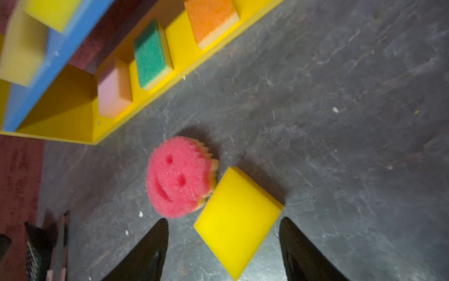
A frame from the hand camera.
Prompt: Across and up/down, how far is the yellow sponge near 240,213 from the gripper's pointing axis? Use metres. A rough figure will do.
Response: The sideways and vertical offset from the gripper's axis to the yellow sponge near 240,213 is 0.02 metres right and 0.05 metres down.

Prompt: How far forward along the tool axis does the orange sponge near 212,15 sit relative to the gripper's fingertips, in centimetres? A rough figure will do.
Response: Looks like 22 centimetres.

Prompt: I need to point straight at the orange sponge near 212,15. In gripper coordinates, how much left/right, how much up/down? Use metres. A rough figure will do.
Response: Aligning the claw with the orange sponge near 212,15 in the tool frame takes 0.01 metres left and 0.13 metres up.

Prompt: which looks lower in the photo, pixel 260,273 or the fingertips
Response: Pixel 260,273 is lower in the photo.

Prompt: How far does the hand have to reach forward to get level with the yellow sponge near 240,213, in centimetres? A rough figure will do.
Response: About 5 centimetres.

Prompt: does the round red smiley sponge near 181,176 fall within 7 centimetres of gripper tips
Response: No

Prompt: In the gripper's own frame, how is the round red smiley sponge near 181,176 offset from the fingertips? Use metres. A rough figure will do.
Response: Go 0.05 metres left, 0.05 metres down and 0.10 metres forward.

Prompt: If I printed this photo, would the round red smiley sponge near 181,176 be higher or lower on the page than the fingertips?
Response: The round red smiley sponge near 181,176 is higher in the photo.

